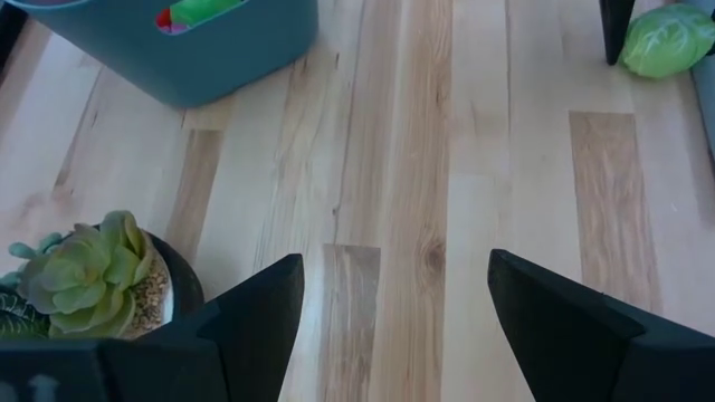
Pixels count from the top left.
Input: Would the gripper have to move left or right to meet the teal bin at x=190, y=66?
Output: left
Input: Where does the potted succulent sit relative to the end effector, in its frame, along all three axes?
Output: left 141mm, then down 43mm, then forward 54mm
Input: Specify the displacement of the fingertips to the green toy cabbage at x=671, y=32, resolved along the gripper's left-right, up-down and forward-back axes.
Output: right 199mm, then up 82mm, then forward 171mm
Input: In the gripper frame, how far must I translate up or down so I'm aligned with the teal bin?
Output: up 61mm
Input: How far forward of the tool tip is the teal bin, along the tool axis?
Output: 168mm
